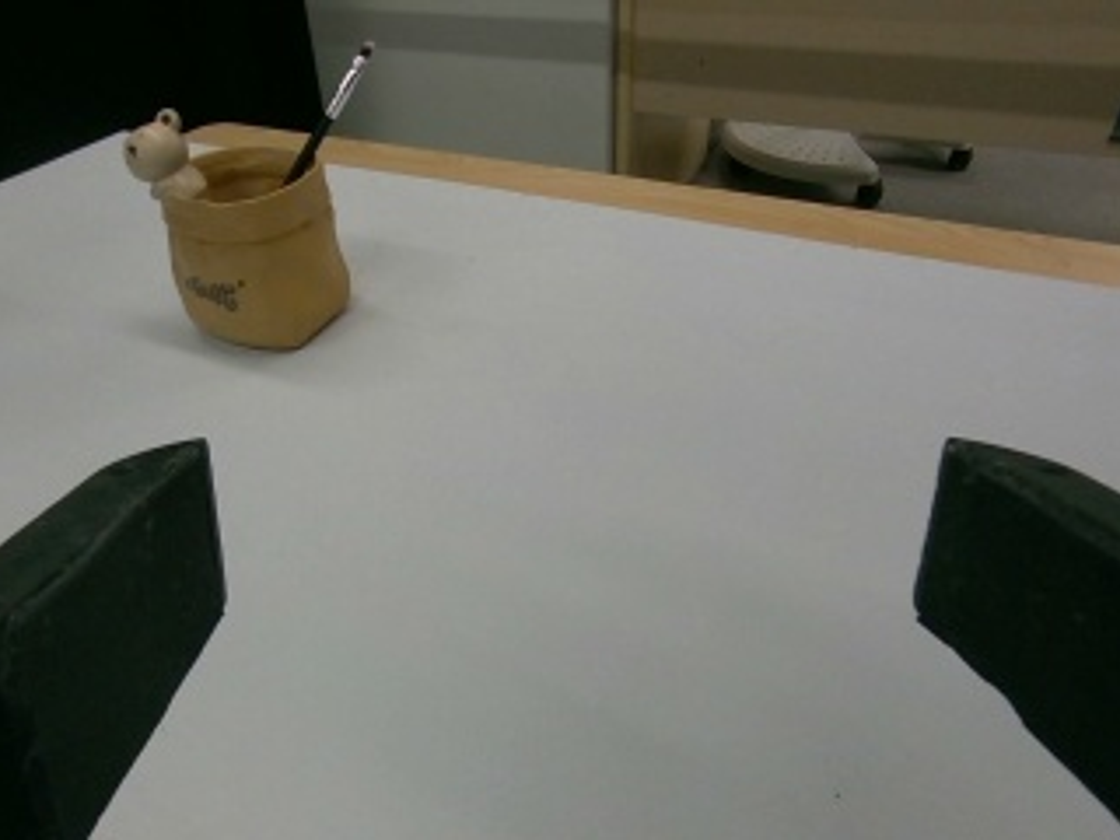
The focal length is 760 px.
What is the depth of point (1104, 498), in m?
0.072
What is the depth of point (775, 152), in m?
1.812
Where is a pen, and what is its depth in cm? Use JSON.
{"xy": [337, 103], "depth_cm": 35.6}
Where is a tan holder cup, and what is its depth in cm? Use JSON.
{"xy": [260, 271], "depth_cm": 34.2}
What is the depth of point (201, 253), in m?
0.341
